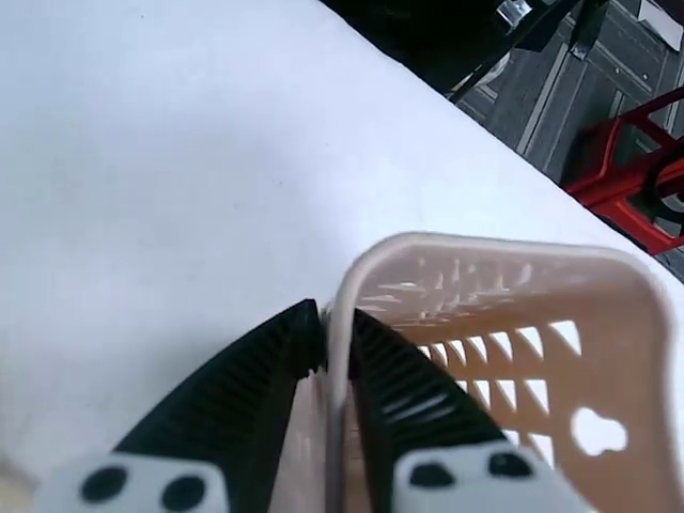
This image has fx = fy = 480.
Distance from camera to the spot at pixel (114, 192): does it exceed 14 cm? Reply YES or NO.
YES.

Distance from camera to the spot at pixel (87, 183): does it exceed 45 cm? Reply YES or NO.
NO.

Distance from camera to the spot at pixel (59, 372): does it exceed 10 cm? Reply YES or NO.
YES.

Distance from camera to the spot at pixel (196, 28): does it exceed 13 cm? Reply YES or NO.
YES.

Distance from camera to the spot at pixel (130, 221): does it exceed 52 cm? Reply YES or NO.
NO.

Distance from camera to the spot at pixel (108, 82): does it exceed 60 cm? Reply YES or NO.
NO.

